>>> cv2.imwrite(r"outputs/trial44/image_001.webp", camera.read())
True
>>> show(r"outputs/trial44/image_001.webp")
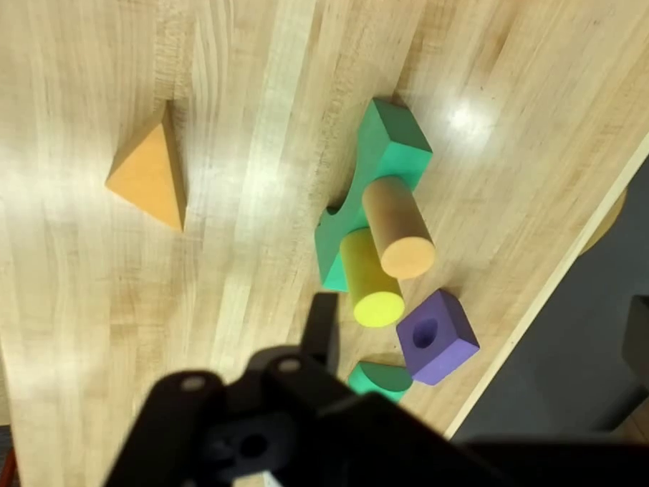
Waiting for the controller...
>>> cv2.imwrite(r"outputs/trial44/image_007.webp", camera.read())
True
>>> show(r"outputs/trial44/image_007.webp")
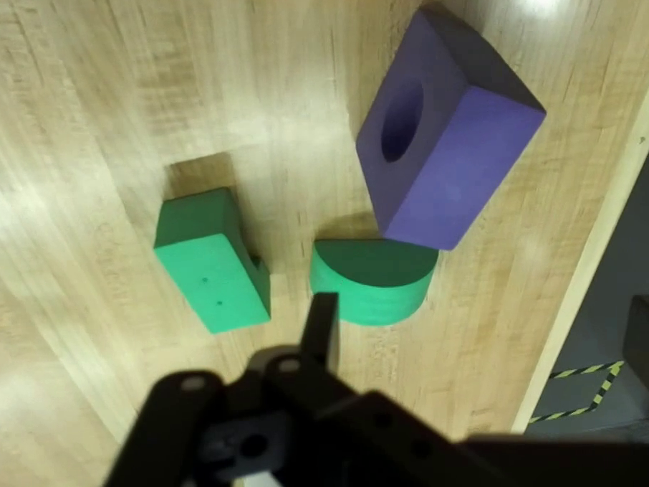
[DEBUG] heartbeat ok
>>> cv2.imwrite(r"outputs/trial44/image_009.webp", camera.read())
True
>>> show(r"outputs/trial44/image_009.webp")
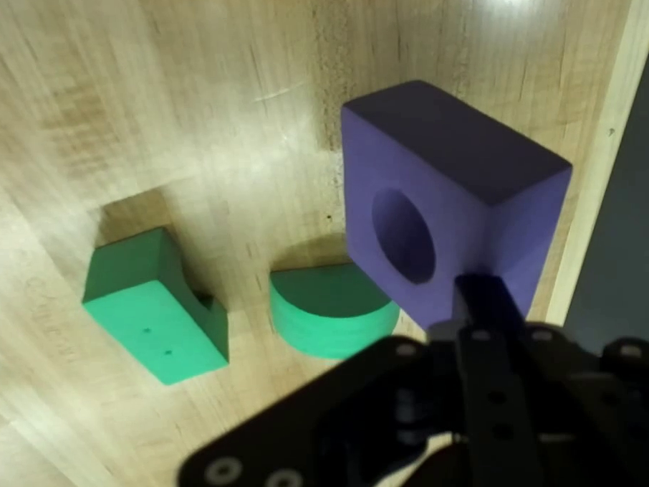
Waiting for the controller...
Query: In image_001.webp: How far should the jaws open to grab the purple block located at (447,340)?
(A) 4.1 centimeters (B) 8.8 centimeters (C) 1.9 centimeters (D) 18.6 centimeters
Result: (B)
